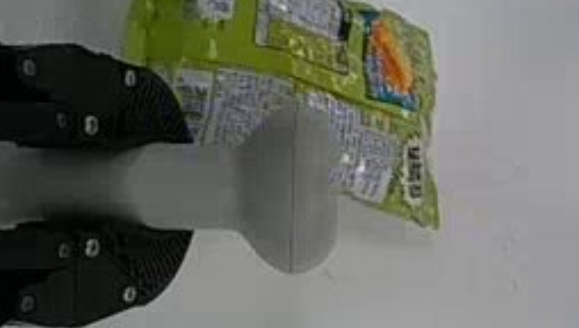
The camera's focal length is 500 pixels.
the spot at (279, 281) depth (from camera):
0.322 meters
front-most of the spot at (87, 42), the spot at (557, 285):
the spot at (87, 42)
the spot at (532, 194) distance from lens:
0.453 meters
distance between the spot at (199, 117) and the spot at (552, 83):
0.409 meters
